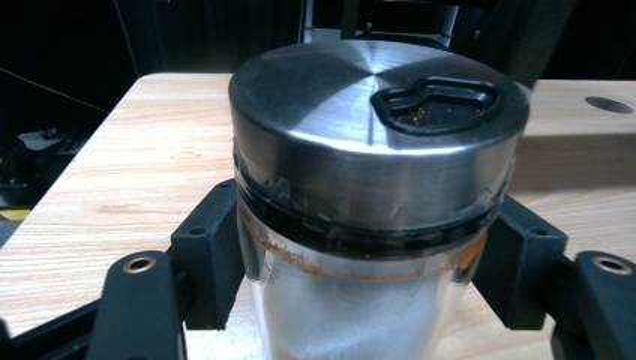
What's the length of the vector from pixel 554,275 to pixel 596,269? (Unit: mm) No need to be exact. Just the number.
9
Estimate the distance between the camera and pixel 165,285. (Unit: mm) No need to be exact. Just the number.
62
Determine the distance from pixel 165,285 to pixel 618,317. (Unit: mm) No need to be exact. Just the number.
78
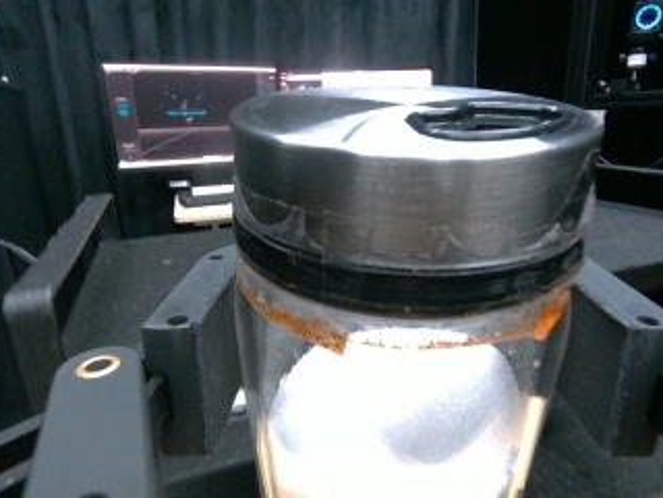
What's the length of the vector from the jar located at 402,312 to pixel 427,34? (Unit: mm) No need to be exact. Just the number.
2436
Estimate the distance between the camera and pixel 90,148. (Unit: mm) No need to be exact. Just the number.
1893
Determine the distance from pixel 291,63 to pixel 442,374. (Unit: mm) No need to be exact. Just the number.
2201
